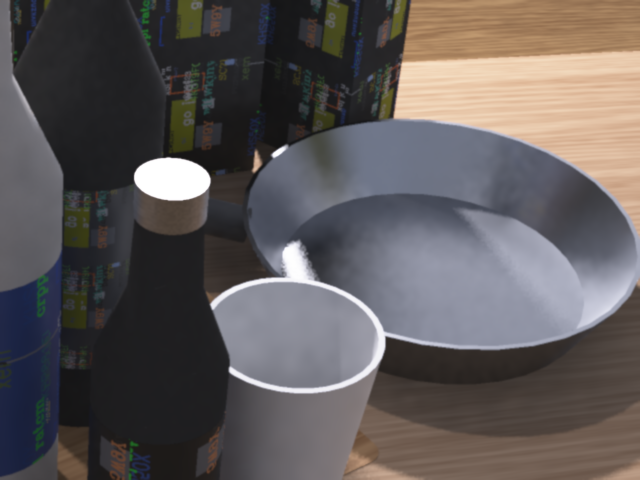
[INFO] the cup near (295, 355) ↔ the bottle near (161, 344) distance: 171 millimetres
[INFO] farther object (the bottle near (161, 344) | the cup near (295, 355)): The cup
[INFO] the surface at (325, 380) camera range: 862 millimetres
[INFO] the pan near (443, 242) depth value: 1066 millimetres
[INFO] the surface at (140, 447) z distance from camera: 723 millimetres
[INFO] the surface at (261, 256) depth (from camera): 963 millimetres
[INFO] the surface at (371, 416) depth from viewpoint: 928 millimetres
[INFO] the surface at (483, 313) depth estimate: 1009 millimetres
